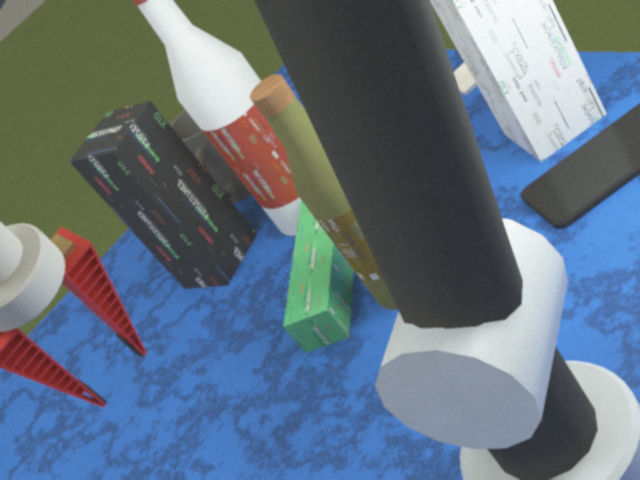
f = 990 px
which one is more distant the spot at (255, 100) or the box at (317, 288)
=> box at (317, 288)
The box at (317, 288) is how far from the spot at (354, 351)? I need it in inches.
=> 2.6
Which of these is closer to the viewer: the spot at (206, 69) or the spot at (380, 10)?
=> spot at (380, 10)
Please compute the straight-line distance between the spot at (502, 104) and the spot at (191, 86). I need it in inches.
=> 11.4
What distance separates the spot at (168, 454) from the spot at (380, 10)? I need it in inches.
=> 23.0
